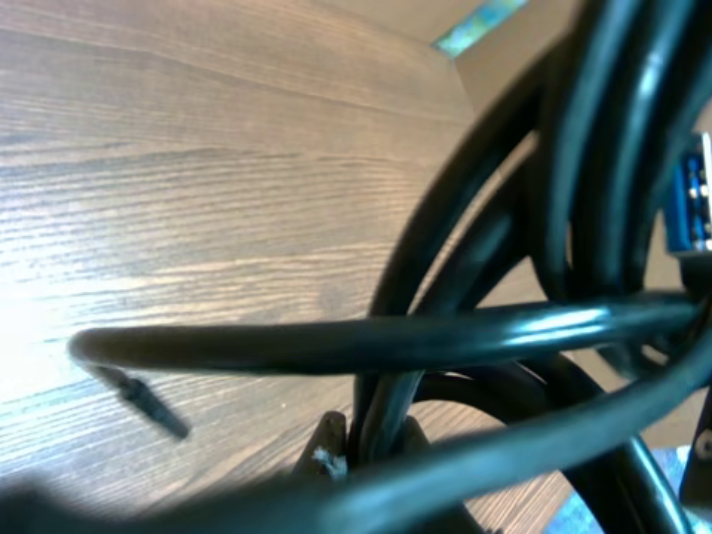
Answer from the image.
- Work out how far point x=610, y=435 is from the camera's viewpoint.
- 0.067 m
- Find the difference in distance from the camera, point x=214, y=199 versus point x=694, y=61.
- 0.403 m
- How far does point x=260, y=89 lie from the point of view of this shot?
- 0.562 m
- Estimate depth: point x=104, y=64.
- 0.441 m
